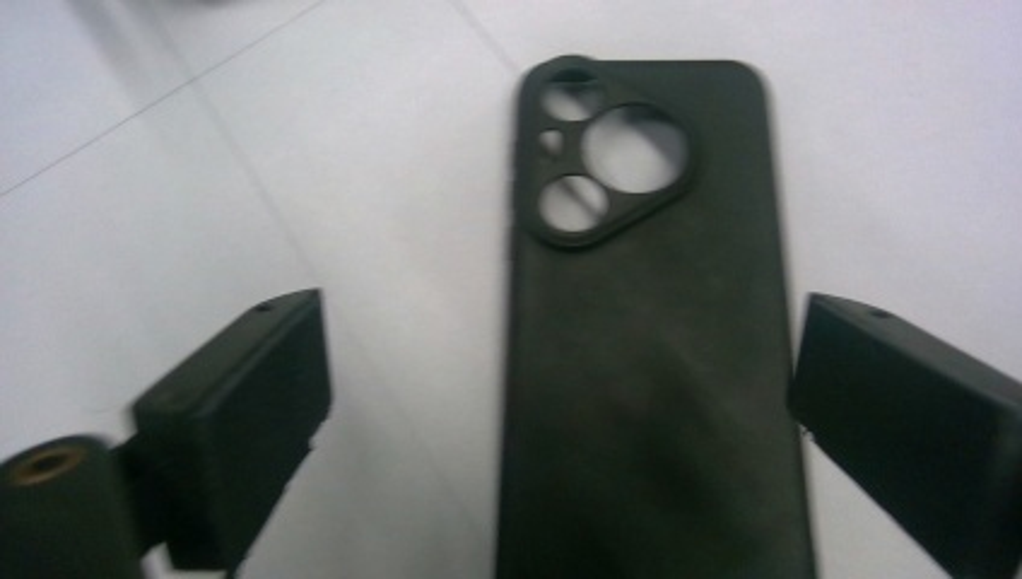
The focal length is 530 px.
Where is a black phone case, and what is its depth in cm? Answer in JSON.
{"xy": [654, 486], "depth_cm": 13.1}
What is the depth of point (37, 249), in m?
0.17
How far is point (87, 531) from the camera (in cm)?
5.2
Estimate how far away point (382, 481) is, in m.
0.14
